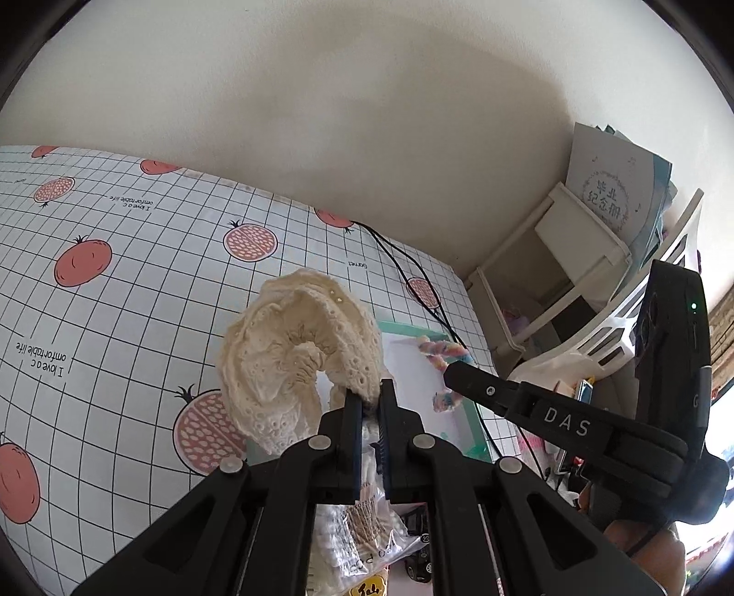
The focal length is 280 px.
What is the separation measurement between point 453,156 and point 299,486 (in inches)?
19.22

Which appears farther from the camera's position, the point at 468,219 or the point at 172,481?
the point at 468,219

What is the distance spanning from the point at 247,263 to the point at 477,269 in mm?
491

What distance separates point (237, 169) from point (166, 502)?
1.463 ft

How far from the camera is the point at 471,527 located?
4.4 centimetres

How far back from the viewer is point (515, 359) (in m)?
0.465

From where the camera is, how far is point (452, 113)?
341 millimetres

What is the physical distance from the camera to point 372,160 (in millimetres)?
403

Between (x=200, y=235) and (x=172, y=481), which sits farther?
(x=200, y=235)

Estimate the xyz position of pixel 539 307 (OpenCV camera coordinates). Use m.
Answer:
(0.494, -0.014, 0.678)

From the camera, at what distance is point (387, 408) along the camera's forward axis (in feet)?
0.317

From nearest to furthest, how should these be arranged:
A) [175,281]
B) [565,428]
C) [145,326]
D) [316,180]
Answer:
[565,428]
[145,326]
[175,281]
[316,180]

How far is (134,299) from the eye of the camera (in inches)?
7.25

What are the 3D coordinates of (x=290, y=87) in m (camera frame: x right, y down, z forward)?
(-0.105, -0.321, 0.295)

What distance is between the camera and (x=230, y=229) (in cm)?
29.3

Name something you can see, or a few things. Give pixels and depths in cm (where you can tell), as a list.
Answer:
- teal-rimmed white box (475,431): 26.4 cm
- rainbow scrunchie (442,353): 17.9 cm
- cream lace scrunchie (293,353)

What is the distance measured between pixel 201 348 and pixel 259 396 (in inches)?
4.62

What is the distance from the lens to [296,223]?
14.18 inches
